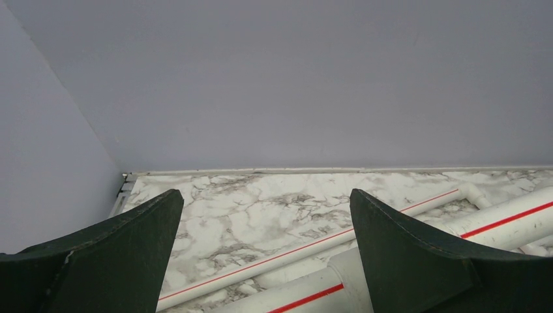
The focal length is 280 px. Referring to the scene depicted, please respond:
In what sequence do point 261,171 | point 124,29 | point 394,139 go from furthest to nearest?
point 261,171 → point 394,139 → point 124,29

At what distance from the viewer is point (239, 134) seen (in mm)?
631

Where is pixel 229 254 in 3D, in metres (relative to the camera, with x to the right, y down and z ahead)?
(-0.097, 0.186, 0.552)

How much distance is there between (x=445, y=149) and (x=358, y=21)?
388 millimetres

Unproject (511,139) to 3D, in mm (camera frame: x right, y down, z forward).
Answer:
(526, -46, 633)

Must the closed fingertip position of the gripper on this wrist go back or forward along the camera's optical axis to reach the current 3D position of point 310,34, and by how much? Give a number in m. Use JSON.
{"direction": "forward", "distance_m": 0.318}

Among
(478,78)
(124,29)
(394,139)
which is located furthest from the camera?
(394,139)

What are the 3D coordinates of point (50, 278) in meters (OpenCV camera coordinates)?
(-0.052, 0.027, 0.063)

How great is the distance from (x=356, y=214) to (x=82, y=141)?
2.114 feet

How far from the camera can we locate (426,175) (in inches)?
26.82

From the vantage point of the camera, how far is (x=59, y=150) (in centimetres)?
52.9

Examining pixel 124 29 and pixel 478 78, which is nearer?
pixel 124 29

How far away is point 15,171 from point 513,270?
0.606 m

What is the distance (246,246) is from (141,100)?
0.361m

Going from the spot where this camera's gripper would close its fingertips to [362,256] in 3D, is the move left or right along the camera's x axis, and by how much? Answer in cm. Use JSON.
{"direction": "right", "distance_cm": 4.5}

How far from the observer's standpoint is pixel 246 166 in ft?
2.318

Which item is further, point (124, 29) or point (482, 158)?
point (482, 158)

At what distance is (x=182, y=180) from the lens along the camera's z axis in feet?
2.257

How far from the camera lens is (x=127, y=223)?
0.096 metres

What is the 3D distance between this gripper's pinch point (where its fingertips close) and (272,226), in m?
0.461

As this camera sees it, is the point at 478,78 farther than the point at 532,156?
No

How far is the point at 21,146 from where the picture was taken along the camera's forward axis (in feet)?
1.491

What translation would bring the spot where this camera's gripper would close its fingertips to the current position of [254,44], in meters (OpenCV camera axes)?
(-0.035, -0.216, 0.331)

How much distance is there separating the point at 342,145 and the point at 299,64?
23.0 cm

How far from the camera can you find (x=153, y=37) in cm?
47.3

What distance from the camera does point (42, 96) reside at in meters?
0.495

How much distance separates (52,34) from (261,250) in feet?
1.732
